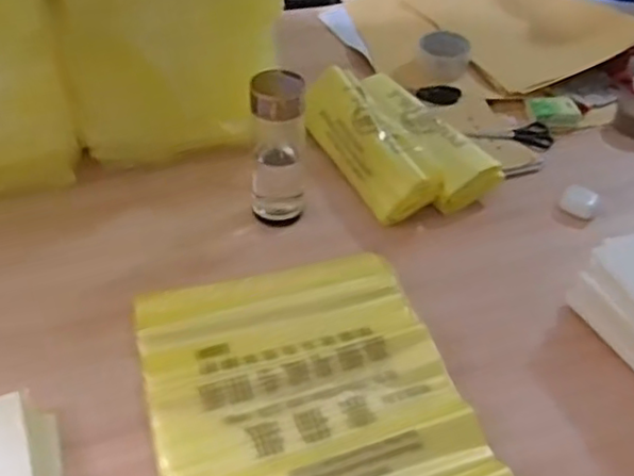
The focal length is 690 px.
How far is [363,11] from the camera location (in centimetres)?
132.4

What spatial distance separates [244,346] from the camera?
2.397ft

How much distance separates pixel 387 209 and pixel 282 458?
35.6cm

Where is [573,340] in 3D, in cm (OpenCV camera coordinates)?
(28.0, 11.1, 75.5)

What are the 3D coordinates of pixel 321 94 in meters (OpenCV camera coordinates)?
(0.007, -0.215, 1.040)

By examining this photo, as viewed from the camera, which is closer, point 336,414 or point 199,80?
point 336,414

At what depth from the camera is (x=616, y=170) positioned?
3.322 feet

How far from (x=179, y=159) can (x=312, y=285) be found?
1.001 feet

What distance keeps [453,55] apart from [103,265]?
66.7 cm

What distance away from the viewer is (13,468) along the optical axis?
59.9 cm

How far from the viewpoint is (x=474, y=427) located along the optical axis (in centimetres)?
65.3

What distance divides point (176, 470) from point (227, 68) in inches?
20.58

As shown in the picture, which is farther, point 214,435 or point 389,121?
point 389,121

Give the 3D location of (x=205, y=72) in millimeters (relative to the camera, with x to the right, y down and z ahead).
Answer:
(-146, -217, 915)

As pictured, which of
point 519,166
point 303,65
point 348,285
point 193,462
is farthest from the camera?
point 303,65

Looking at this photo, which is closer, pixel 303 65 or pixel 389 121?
pixel 389 121

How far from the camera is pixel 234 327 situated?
2.448 ft

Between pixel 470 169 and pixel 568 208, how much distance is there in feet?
0.468

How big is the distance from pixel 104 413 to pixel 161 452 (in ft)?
0.250

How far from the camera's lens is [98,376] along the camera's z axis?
0.712 metres

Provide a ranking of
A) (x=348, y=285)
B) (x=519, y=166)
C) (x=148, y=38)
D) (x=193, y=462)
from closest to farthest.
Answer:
(x=193, y=462) < (x=348, y=285) < (x=148, y=38) < (x=519, y=166)

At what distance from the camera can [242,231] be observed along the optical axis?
894 millimetres

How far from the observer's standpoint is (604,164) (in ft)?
3.361
